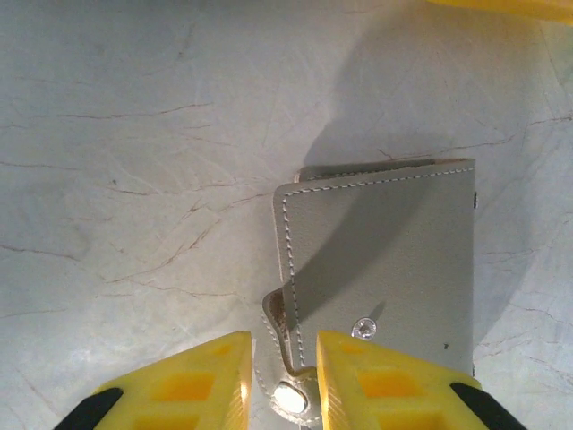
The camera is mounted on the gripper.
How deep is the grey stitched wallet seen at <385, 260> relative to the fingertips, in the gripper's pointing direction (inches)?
The grey stitched wallet seen at <385, 260> is 1.2 inches ahead.
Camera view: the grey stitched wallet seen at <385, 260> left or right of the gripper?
The answer is right.
